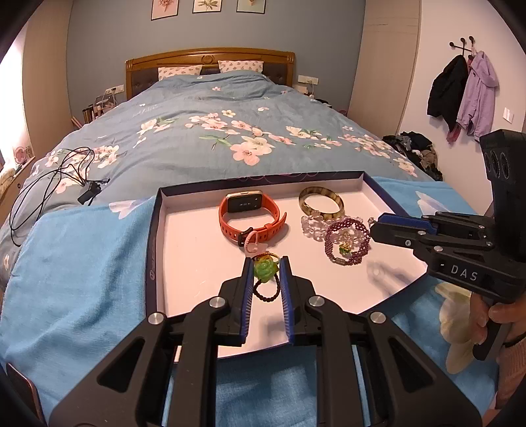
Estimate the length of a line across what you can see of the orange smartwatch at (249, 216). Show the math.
True size ≈ 6.7 cm
Opposite edges: (219, 224), (279, 209)
Size in pixels = √((279 − 219)² + (224 − 209)²) = 62 px
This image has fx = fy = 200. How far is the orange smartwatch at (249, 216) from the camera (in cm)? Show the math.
Depth = focal length × true size ÷ size in pixels = 200 × 6.7 ÷ 62 = 21.6 cm
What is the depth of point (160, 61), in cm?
139.8
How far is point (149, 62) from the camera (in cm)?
136.7
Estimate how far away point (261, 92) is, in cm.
141.9
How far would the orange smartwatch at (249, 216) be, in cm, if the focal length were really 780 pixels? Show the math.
Depth = focal length × true size ÷ size in pixels = 780 × 6.7 ÷ 62 = 84.3 cm
